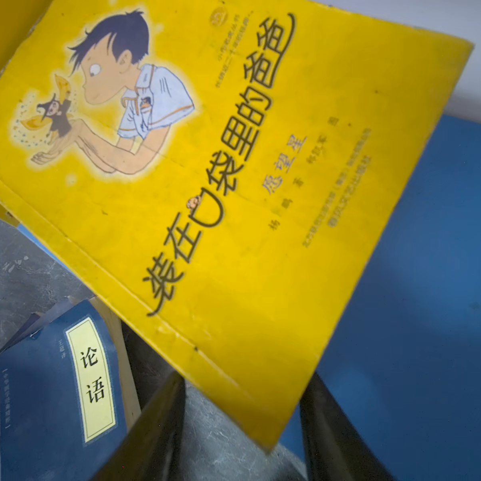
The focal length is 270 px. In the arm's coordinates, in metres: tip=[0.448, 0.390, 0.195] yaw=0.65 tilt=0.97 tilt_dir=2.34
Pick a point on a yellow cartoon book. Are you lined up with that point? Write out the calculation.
Yellow cartoon book: pixel (200, 141)
Spot straight below the gripper: (236, 387)
Error right in the picture ≈ -0.008 m
Error up in the picture ≈ 0.082 m
Picture right, in the arm's axes = (cos(yaw), sin(yaw)) = (cos(0.65), sin(0.65)) = (0.796, 0.605)
Picture up, in the arm's axes = (-sin(yaw), cos(yaw)) = (-0.605, 0.796)
Move = error right × picture right + error up × picture up = -0.008 × (0.796, 0.605) + 0.082 × (-0.605, 0.796) = (-0.056, 0.060) m
Target = tip + move = (0.448, 0.390) + (-0.056, 0.060) = (0.392, 0.450) m
Length of the move = √((-0.056)² + 0.060²) = 0.082 m
Lined up (within 0.02 m)? 0.082 ≥ 0.02, so no
